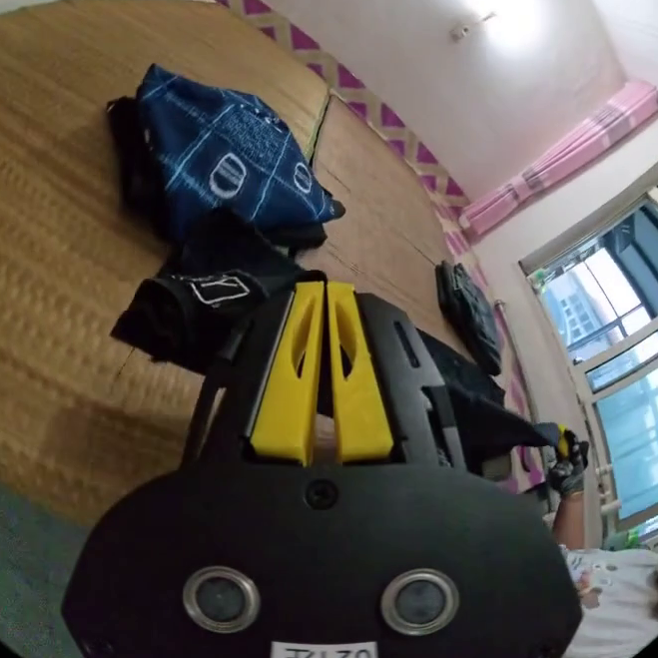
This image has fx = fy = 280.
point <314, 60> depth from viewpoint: 54.0 inches
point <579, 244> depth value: 61.6 inches
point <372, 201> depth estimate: 37.7 inches
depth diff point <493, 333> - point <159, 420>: 31.0 inches
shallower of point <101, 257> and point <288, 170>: point <101, 257>
